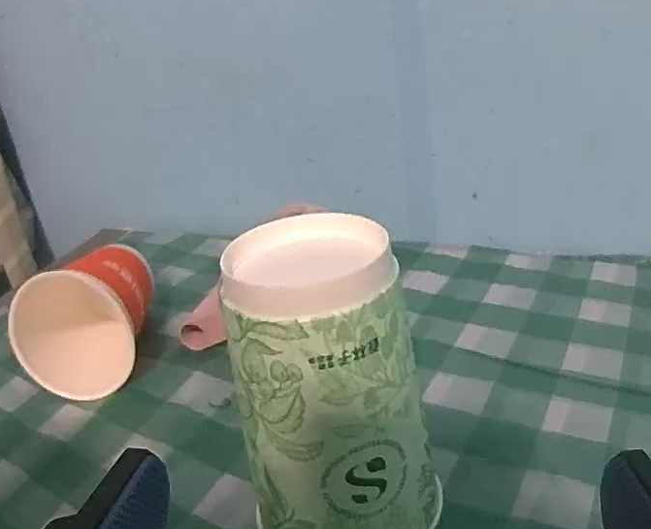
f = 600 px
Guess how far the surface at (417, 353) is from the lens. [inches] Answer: It's about 14 in away.
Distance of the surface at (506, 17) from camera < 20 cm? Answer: Nope.
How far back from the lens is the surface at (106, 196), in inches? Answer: Its depth is about 25 in.
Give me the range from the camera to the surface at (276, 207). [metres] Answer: Depth: 0.55 m.
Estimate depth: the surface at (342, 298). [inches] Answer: The surface at (342, 298) sits about 7 in away.
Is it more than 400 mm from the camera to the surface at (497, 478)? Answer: Nope.
